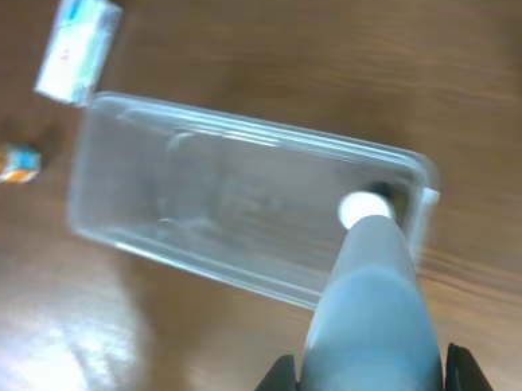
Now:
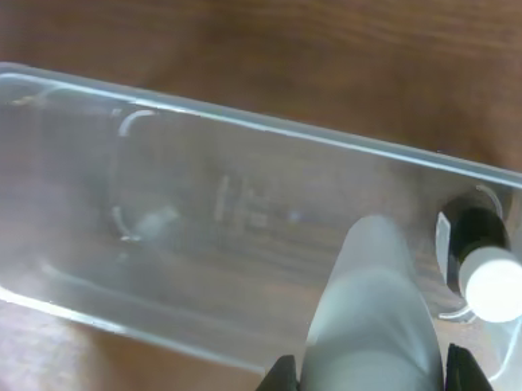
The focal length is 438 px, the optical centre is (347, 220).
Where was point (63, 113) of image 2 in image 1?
[135, 126]
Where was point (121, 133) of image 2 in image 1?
[170, 147]
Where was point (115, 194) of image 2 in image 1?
[162, 189]
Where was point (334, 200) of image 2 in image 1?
[304, 192]
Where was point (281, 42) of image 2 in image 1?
[275, 87]
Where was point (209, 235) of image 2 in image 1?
[220, 218]
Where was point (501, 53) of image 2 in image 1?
[414, 90]
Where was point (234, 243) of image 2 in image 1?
[236, 224]
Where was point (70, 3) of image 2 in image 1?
[151, 68]
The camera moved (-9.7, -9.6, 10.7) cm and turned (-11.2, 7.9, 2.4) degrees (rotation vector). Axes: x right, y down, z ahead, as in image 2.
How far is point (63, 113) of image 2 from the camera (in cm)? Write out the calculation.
In image 1: (135, 126)
Lens distortion: small
With the camera's turn undone = (135, 126) rotated by (11.2, -7.9, -2.4) degrees = (30, 30)
Disparity in y = 30 − 113 = -83 px
Pixels from centre = 30 − 220 = -190 px
Depth = (focal length × move down − pixels from centre × move ahead) / disparity = (438 × (-9.6) − (-190) × 10.7) / (-83) = (-4204.8 − (-2033)) / (-83) = -2171.8 / (-83) = 26.2 cm
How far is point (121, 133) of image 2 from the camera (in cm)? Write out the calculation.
In image 1: (170, 147)
Lens distortion: small
With the camera's turn undone = (170, 147) rotated by (11.2, -7.9, -2.4) degrees = (77, 56)
Disparity in y = 56 − 133 = -77 px
Pixels from centre = 56 − 220 = -164 px
Depth = (focal length × move down − pixels from centre × move ahead) / disparity = (438 × (-9.6) − (-164) × 10.7) / (-77) = (-4204.8 − (-1754.8)) / (-77) = -2450 / (-77) = 31.8 cm
